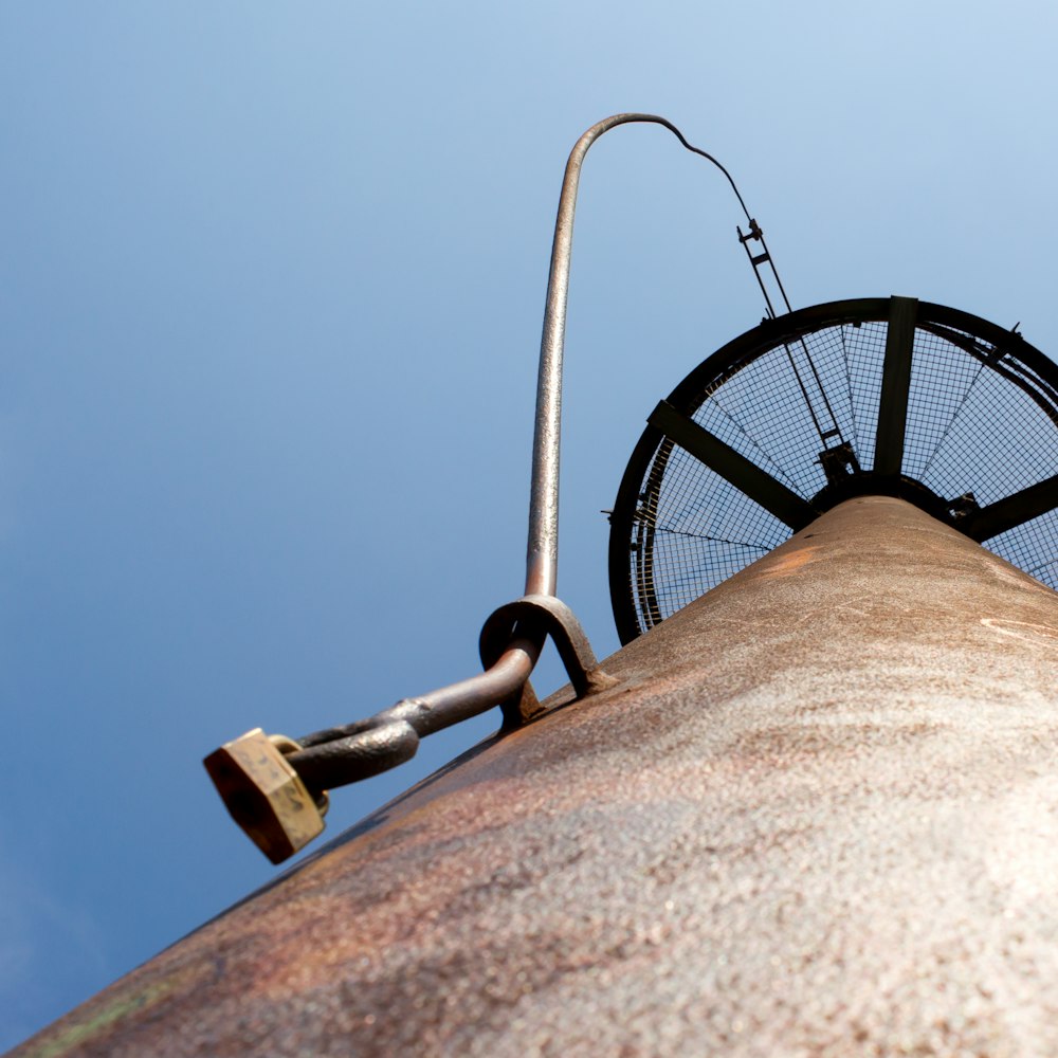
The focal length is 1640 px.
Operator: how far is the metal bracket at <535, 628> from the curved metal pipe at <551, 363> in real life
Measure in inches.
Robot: 12.2
